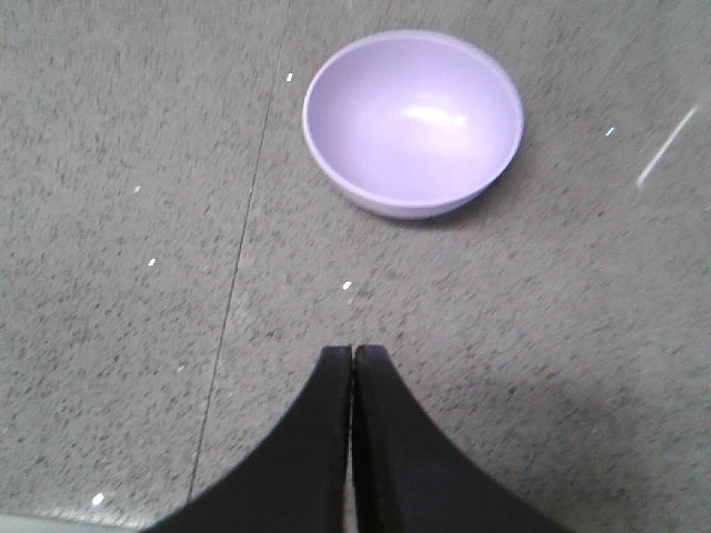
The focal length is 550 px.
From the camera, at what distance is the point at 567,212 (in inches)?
14.87

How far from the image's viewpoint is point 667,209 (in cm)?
37.8

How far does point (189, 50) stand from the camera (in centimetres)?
44.4

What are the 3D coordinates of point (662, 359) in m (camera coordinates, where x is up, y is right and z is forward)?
(-0.066, 0.184, 0.336)

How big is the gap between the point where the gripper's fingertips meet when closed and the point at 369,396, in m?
0.027

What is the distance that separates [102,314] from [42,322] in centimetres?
3.7

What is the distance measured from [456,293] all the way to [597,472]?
126 mm

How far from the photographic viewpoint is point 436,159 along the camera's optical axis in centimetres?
38.4

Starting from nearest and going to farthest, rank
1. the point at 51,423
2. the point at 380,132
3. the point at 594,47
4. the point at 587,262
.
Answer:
the point at 51,423
the point at 587,262
the point at 380,132
the point at 594,47

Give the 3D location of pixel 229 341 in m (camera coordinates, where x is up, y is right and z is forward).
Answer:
(-0.058, -0.079, 0.344)

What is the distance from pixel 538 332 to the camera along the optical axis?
0.344m

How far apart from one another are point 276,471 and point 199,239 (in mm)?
319

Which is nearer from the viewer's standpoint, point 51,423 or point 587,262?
point 51,423

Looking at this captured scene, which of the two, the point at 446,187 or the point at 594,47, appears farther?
the point at 594,47

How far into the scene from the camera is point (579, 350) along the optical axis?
0.339 meters

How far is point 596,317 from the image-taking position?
0.347 meters

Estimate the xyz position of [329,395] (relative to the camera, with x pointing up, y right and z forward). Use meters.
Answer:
(-0.025, -0.005, 0.093)

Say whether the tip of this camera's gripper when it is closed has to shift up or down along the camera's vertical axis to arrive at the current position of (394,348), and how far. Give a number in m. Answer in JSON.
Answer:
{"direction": "down", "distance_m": 0.031}

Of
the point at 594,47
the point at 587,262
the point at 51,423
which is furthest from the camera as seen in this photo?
the point at 594,47

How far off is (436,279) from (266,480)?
0.296 m

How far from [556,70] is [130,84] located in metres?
0.329

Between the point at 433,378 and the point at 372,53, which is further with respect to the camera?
the point at 372,53

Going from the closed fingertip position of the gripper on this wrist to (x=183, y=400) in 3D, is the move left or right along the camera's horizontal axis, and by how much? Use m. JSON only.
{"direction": "left", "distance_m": 0.103}

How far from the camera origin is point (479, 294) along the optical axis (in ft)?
1.161

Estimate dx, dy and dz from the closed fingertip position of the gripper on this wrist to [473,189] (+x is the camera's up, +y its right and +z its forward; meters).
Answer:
(0.064, 0.067, 0.197)

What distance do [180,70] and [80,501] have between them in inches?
12.13

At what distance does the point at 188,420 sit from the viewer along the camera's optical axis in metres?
0.325
